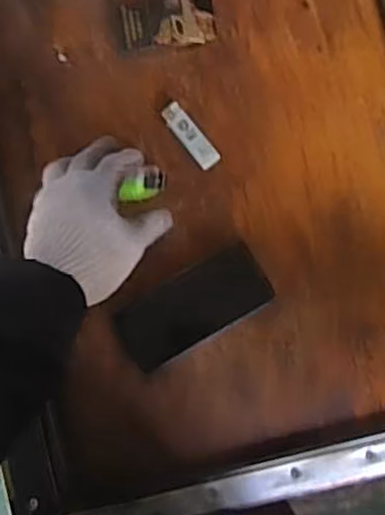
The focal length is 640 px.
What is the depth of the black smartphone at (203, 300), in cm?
66.1
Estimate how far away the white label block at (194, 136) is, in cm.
67.8
